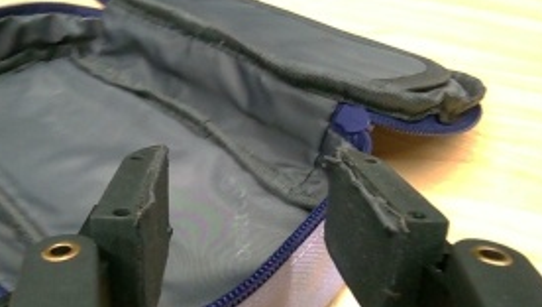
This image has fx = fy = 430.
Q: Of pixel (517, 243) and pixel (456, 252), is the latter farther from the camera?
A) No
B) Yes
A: A) No
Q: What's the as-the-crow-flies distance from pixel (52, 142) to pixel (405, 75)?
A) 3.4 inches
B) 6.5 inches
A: B) 6.5 inches
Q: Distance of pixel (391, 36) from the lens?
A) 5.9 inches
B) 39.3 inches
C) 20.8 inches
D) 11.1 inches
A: D) 11.1 inches
